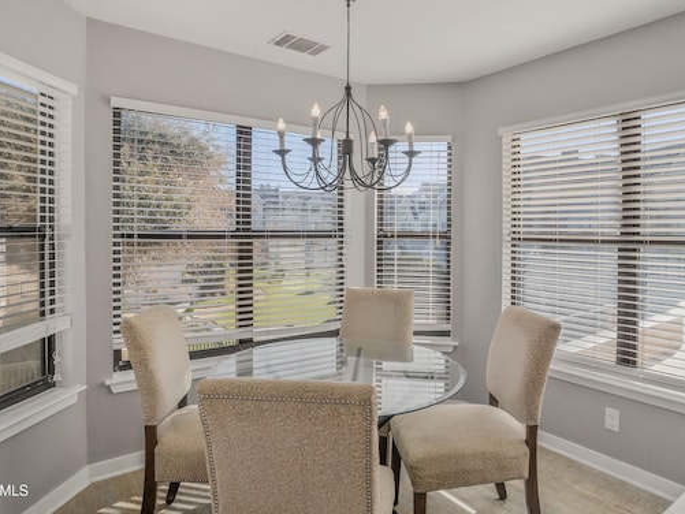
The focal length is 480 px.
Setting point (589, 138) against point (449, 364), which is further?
point (589, 138)

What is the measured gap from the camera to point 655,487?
2515 mm

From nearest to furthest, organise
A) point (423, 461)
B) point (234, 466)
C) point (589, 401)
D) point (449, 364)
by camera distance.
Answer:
point (234, 466)
point (423, 461)
point (449, 364)
point (589, 401)

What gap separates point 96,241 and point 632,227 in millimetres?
3032

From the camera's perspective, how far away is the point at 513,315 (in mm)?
2368

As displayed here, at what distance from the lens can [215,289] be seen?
3167mm

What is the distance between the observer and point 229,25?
274 cm

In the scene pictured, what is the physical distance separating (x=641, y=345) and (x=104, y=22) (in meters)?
3.50

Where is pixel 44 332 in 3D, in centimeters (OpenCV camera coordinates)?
(-146, 37, 247)

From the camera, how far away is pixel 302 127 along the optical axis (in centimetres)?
346

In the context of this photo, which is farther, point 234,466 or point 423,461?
point 423,461

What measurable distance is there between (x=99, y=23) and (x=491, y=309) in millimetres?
3032

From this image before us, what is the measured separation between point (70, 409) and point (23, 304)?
63 cm

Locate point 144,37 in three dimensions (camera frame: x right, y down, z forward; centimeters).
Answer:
(-114, -127, 287)

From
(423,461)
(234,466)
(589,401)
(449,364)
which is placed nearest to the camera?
(234,466)

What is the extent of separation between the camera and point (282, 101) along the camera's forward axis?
11.1 ft

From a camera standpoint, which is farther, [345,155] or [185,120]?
[185,120]

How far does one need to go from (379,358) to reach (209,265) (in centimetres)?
131

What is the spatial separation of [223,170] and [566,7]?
7.14 ft

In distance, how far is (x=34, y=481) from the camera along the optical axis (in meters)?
2.40

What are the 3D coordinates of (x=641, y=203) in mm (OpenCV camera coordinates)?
(1680, -303, 2614)

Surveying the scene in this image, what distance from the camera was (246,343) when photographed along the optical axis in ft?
10.8

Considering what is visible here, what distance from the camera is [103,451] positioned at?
2835mm
